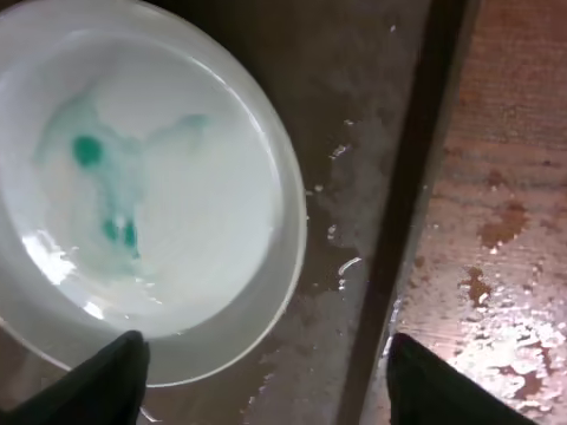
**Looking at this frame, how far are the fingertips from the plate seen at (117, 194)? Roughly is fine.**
Approximately 133 mm.

